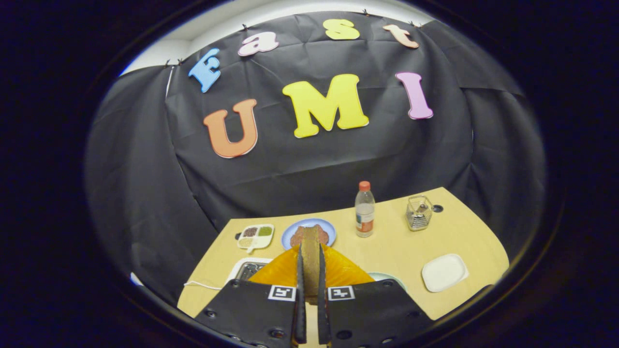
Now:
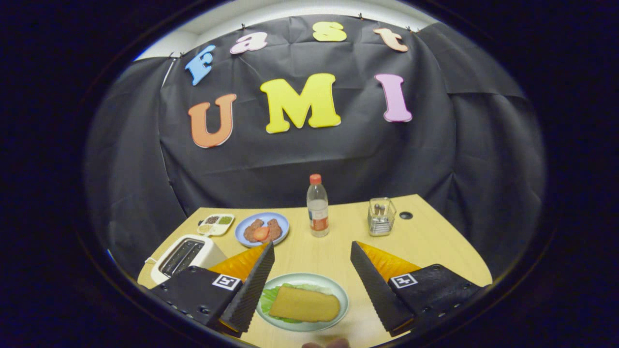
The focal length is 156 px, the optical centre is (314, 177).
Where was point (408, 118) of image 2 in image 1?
[430, 114]
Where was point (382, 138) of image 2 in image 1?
[408, 135]
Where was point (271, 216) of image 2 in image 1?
[313, 222]
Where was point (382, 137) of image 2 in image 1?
[408, 134]
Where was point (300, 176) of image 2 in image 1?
[333, 178]
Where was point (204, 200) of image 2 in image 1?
[233, 212]
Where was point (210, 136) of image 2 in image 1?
[233, 145]
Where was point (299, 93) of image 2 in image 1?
[324, 95]
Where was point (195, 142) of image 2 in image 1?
[217, 153]
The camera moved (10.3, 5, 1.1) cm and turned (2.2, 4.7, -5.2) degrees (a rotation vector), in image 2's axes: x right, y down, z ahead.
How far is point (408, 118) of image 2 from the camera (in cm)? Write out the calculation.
Match in image 1: (430, 114)
Lens distortion: too large to triangulate
Depth ~ 65.3 cm
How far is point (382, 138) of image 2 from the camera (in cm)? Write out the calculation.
Match in image 1: (408, 135)
Lens distortion: too large to triangulate
Depth ~ 71.0 cm
